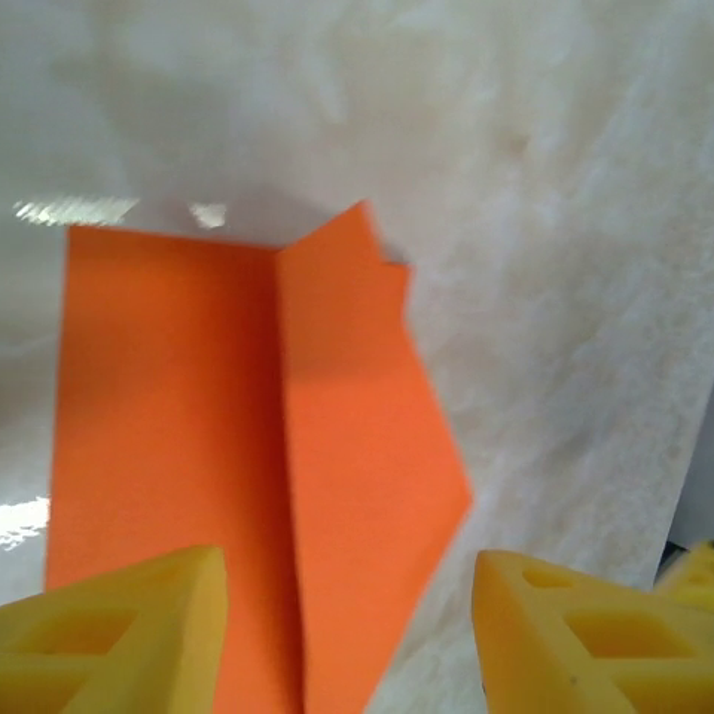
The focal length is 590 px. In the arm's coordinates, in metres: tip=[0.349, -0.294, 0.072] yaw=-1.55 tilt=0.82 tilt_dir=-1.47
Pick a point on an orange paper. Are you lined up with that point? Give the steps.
Orange paper: pixel (247, 408)
Spot straight below the gripper: (171, 453)
Offset right in the image ≈ 0.021 m
Offset up in the image ≈ 0.005 m
Image right, in the arm's axes = (cos(yaw), sin(yaw)) = (cos(-1.55), sin(-1.55)) = (0.021, -1.000)
Image up, in the arm's axes = (-sin(yaw), cos(yaw)) = (1.000, 0.021)
Move = offset right × image right + offset up × image up = 0.021 × (0.021, -1.000) + 0.005 × (1.000, 0.021) = (0.005, -0.021) m
Goal = tip + move = (0.349, -0.294) + (0.005, -0.021) = (0.354, -0.315) m
Distance to move = √(0.005² + (-0.021)²) = 0.022 m
Lined up (within 0.02 m)? 0.022 ≥ 0.02, so no
